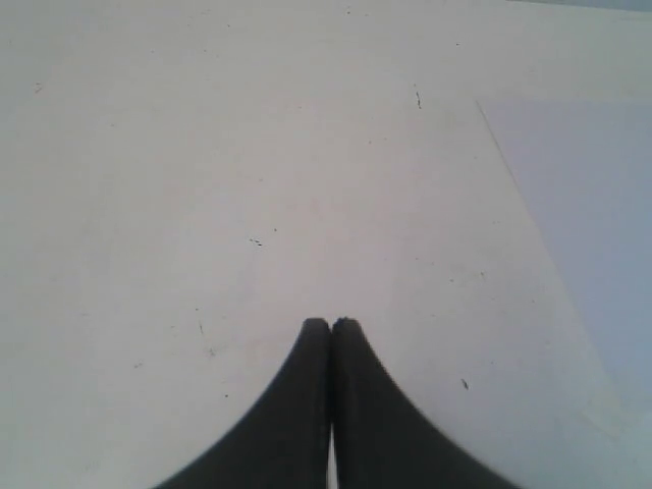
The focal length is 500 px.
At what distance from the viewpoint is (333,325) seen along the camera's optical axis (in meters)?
0.110

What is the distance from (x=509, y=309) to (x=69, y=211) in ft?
0.927

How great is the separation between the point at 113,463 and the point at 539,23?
62.7 cm

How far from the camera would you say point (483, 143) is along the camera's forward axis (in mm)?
416

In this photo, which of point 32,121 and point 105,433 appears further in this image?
point 32,121

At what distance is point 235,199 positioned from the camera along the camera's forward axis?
0.346 m

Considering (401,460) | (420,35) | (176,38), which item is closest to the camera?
(401,460)

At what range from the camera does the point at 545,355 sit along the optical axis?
0.278 metres

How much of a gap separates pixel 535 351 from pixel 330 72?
31.6 centimetres

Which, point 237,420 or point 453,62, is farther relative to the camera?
point 453,62

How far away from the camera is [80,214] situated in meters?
0.327

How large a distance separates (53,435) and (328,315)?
14.5 cm

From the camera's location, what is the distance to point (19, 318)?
27.3cm

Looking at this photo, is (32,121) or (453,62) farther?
(453,62)

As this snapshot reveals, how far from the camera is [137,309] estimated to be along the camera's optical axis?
0.922ft

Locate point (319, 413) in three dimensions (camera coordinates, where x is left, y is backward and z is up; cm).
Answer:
(0.1, -7.8, -3.0)

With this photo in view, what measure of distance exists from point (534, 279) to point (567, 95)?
25.3cm

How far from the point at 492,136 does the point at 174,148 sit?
0.259 meters

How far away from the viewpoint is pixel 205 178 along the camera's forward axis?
36.0 centimetres

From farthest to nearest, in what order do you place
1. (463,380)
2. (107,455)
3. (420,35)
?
(420,35) → (463,380) → (107,455)

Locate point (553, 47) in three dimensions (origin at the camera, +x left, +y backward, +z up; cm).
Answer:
(-25.5, -56.3, 19.4)

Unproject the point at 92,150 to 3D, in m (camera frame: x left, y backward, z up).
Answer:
(0.171, -0.373, 0.053)

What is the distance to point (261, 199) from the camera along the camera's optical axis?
348 millimetres
